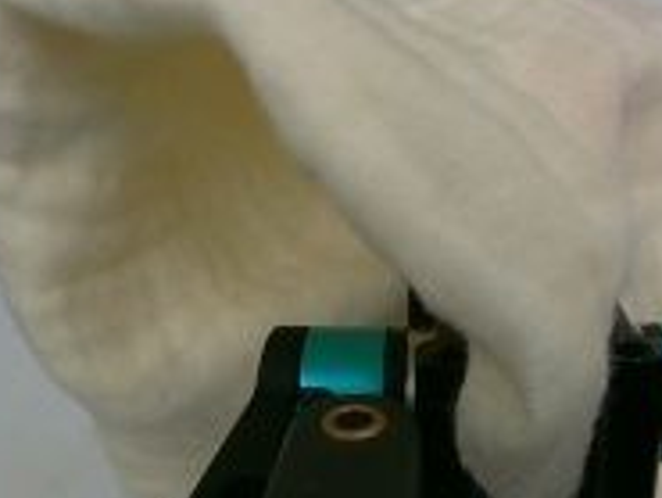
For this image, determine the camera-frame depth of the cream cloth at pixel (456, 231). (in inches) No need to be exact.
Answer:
3
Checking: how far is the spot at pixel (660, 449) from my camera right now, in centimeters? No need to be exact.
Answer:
8
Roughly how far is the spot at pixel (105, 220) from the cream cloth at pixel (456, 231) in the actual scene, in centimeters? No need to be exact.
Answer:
7
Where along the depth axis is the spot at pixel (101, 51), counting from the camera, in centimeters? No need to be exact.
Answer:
11
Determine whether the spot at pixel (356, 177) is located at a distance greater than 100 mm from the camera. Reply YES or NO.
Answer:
NO
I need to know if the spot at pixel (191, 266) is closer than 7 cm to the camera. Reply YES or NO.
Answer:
NO
